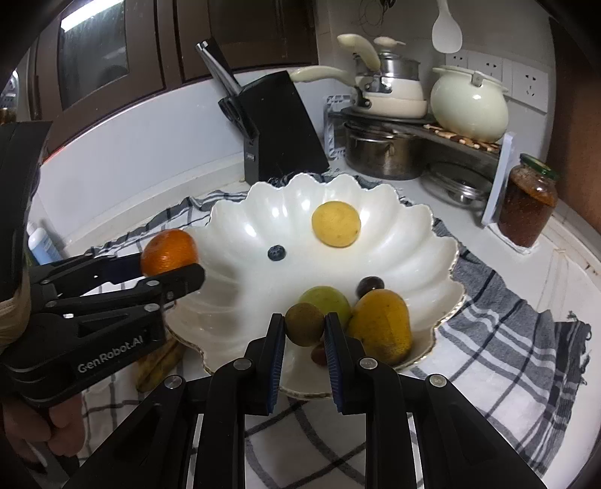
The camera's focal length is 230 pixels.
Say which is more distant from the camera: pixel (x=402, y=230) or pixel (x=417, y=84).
Pixel (x=417, y=84)
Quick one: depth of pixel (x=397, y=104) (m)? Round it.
Roughly 0.35 m
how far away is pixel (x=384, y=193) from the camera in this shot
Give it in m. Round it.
Roughly 0.28 m
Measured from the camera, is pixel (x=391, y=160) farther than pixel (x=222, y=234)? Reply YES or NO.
YES
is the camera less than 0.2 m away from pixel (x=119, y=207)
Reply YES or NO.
NO
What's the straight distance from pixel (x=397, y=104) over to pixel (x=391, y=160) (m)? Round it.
Roughly 0.12 m
